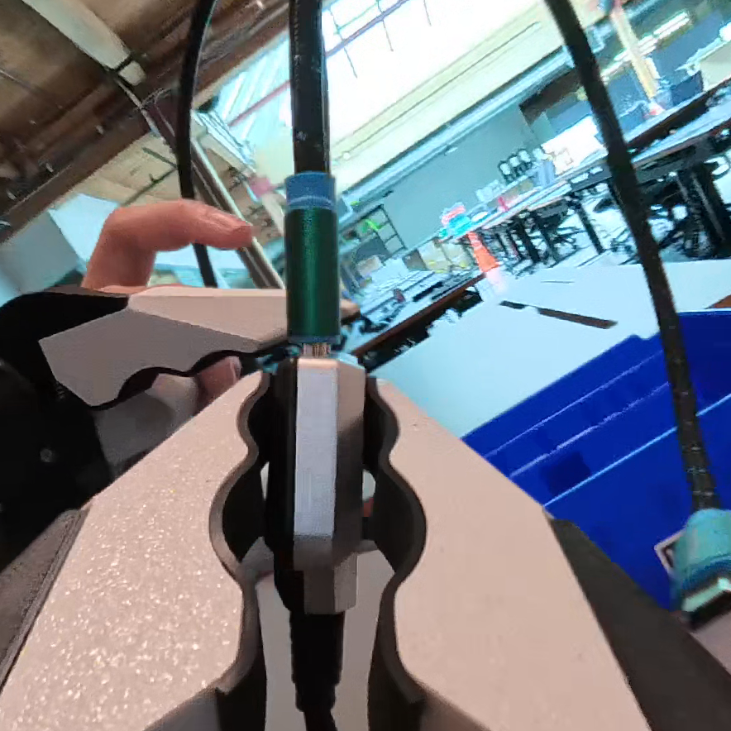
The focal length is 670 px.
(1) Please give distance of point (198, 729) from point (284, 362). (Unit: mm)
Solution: 72 mm
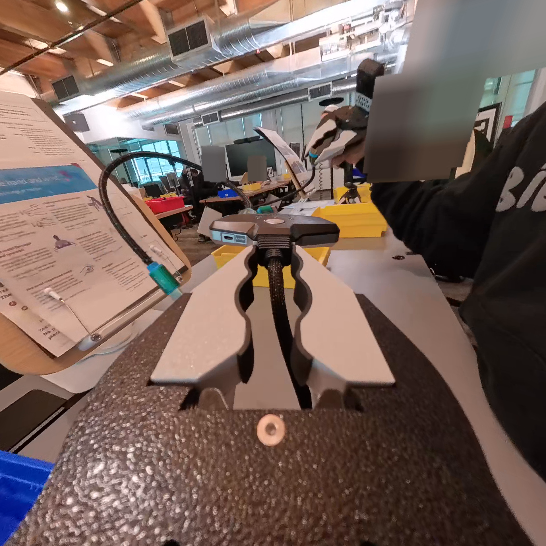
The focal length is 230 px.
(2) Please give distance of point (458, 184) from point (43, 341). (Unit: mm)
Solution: 716 mm
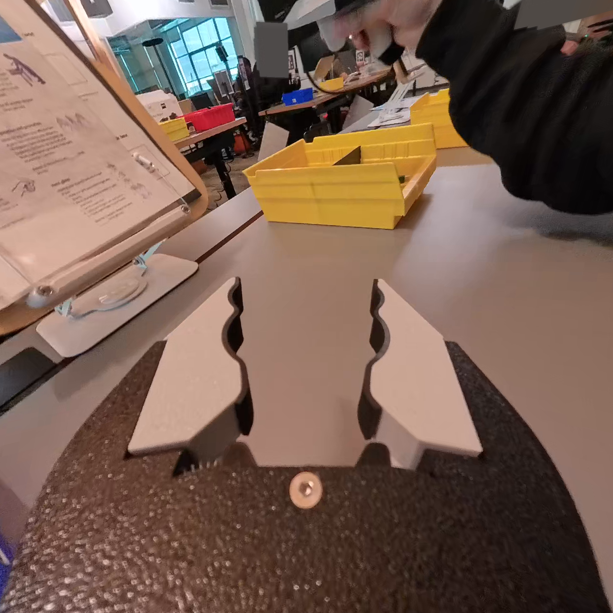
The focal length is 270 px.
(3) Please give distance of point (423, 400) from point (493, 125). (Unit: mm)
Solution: 353 mm
